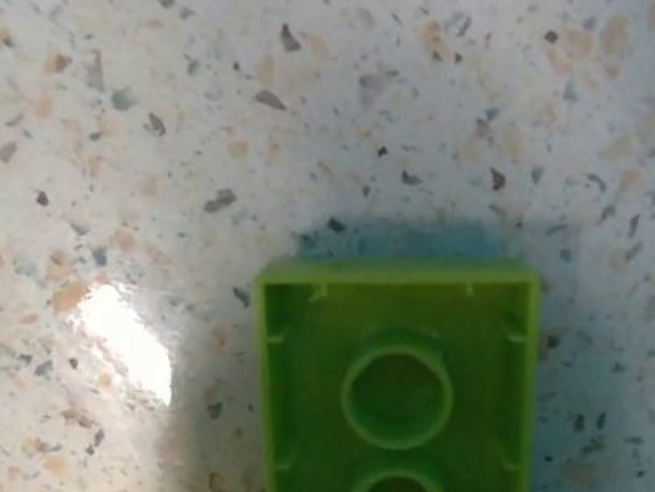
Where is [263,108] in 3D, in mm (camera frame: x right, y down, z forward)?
(-8, -17, 82)

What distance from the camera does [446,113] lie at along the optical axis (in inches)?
3.14

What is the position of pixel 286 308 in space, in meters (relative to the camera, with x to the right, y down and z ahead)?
(-0.005, 0.008, 0.079)

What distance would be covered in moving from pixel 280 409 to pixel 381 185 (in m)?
0.031

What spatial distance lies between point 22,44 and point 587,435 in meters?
0.090

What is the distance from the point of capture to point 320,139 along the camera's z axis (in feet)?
0.269

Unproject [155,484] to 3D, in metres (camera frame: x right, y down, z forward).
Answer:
(-0.025, 0.035, 0.093)

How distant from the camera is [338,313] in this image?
79mm

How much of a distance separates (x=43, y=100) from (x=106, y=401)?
4.1 cm

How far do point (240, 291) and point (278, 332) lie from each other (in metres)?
0.012

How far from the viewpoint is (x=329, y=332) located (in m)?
0.079

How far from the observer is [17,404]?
93 millimetres

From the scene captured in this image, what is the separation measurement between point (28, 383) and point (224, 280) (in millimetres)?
32

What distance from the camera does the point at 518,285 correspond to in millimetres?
74

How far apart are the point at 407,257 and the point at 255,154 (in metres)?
0.023

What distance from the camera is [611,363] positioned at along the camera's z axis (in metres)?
0.083

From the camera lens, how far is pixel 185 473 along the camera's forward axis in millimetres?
92

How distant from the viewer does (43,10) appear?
0.270 ft
